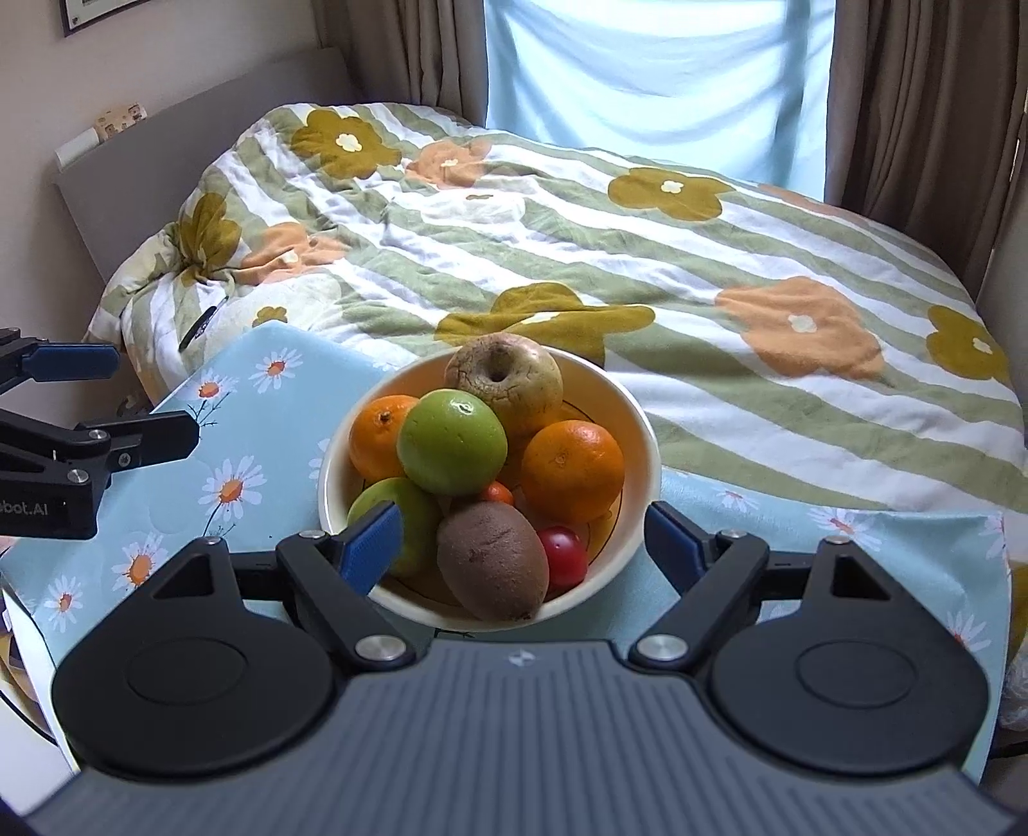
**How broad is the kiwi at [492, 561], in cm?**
5cm.

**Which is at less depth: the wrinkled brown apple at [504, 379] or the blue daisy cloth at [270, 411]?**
The wrinkled brown apple.

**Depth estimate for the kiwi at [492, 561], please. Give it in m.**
0.20m.

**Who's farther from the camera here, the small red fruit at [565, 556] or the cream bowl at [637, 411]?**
The cream bowl.

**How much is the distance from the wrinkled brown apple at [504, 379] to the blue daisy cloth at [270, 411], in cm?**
22cm.

